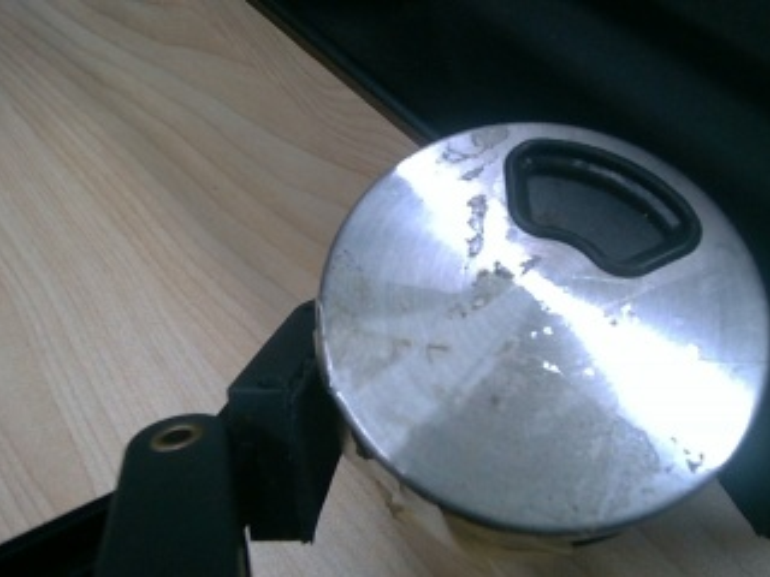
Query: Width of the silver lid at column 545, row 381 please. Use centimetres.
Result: 6.1cm.
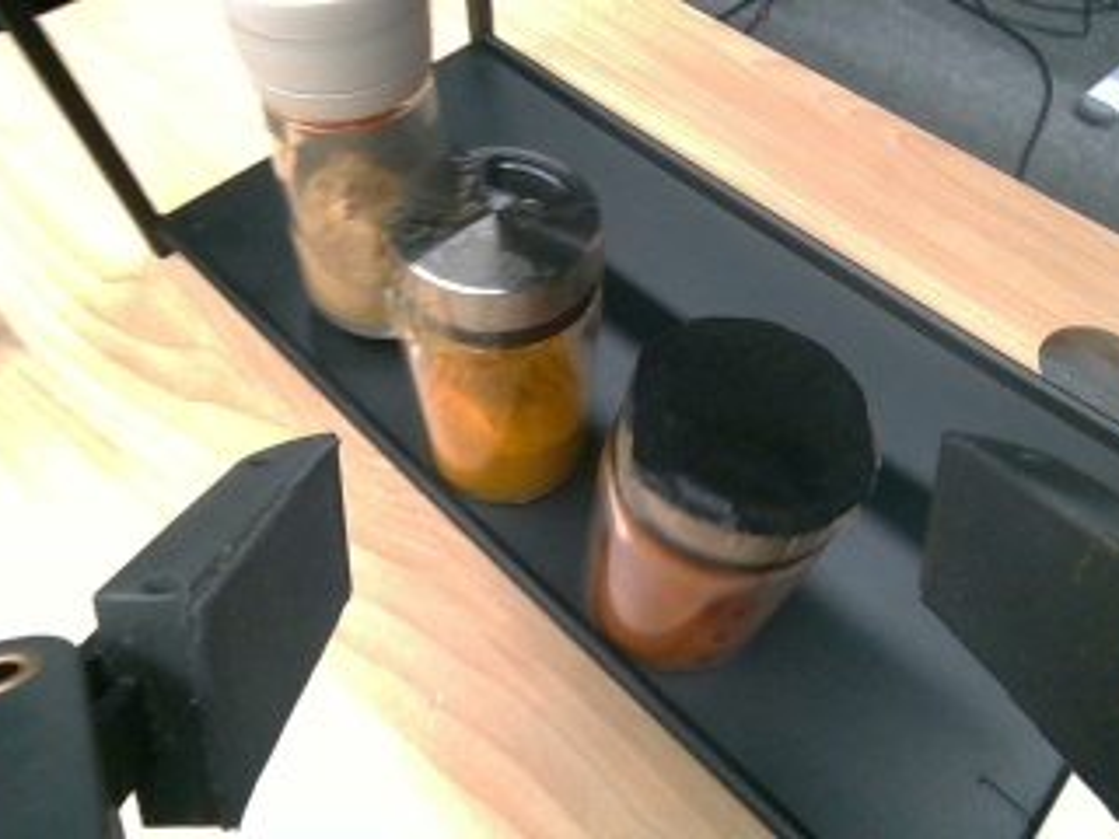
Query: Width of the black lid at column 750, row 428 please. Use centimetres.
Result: 4.9cm.
